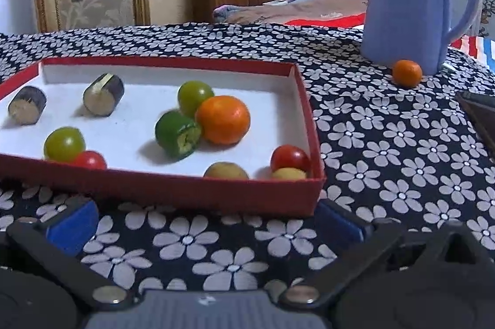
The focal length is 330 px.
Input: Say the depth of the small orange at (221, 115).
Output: 10.1 inches
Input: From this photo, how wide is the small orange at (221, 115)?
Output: 1.7 inches
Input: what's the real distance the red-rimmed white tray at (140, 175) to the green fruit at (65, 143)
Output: 3.1 inches
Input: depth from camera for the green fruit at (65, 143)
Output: 9.1 inches
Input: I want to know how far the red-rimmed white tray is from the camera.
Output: 7.6 inches
